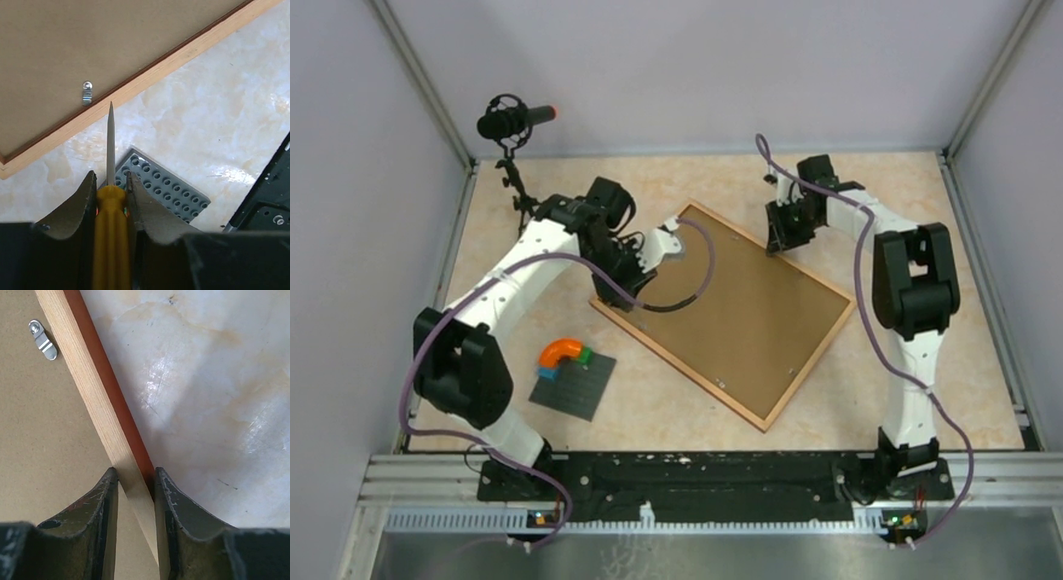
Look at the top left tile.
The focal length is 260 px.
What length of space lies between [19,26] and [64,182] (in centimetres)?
16.7

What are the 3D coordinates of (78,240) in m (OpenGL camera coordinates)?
(-0.017, -0.025, -0.067)

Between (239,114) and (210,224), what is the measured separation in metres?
0.16

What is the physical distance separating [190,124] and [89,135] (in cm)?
10.9

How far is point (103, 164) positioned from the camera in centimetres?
29.2

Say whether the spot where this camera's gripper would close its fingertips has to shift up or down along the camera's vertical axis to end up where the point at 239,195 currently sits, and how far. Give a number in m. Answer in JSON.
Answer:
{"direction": "down", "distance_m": 0.046}

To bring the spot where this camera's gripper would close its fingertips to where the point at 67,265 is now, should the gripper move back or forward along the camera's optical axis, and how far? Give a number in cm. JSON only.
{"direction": "back", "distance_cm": 9.5}

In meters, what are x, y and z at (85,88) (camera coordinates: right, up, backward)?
(-0.056, 0.053, -0.241)

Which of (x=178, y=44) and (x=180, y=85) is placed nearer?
(x=178, y=44)

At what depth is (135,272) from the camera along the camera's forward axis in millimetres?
81

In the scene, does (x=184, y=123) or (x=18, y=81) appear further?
(x=184, y=123)

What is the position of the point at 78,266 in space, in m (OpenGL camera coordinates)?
(-0.018, -0.032, -0.067)

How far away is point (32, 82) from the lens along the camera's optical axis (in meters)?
0.23

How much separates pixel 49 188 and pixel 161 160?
0.13 meters

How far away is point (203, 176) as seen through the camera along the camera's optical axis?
330mm

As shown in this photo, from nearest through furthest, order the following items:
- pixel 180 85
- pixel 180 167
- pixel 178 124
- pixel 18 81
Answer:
pixel 18 81, pixel 180 85, pixel 178 124, pixel 180 167

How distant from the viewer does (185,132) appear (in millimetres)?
296

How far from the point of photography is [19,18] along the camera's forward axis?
204mm

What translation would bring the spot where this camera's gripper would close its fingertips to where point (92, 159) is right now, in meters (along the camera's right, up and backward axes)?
(-0.040, 0.003, -0.138)

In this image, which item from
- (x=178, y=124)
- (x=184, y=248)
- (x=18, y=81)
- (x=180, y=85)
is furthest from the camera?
(x=178, y=124)

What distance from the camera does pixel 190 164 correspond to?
31.7 cm

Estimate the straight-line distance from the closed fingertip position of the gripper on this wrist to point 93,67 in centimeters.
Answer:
12.8

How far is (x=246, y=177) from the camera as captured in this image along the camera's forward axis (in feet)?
1.13

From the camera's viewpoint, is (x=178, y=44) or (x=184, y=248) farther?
(x=178, y=44)

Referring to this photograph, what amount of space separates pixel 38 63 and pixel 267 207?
33.5 centimetres

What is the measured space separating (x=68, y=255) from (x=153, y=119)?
0.768 feet

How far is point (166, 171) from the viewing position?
30.6cm
